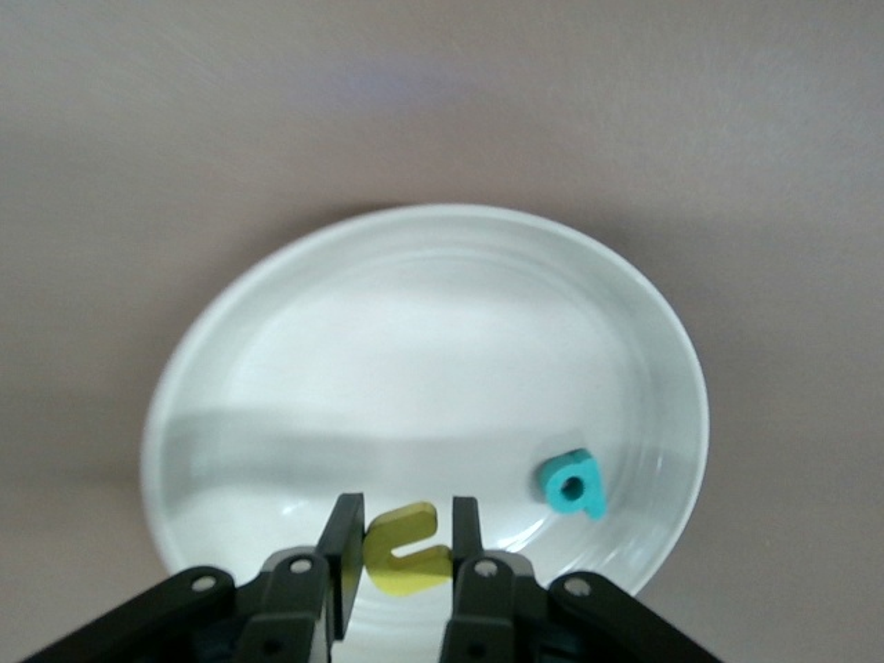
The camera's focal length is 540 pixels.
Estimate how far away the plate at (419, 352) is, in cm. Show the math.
Actual size ≈ 18.5 cm
Edges: (158, 388), (706, 402)
Size in the image = √((706 - 158)² + (402 - 388)²) = 548 px
Depth = focal length · actual size / size in the image = 540 · 18.5 / 548 = 18.2 cm
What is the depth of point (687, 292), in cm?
20.5
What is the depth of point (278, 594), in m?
0.11
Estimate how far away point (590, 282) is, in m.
0.18
